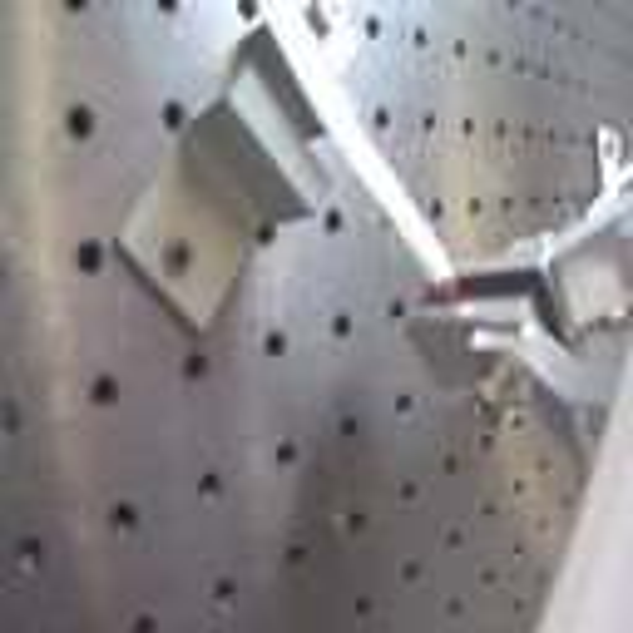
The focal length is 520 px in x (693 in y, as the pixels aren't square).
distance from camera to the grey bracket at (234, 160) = 12.1 centimeters
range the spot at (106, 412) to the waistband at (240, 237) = Not found
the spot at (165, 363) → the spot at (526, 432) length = 17.3 centimeters
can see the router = No
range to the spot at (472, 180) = 19.9 centimeters
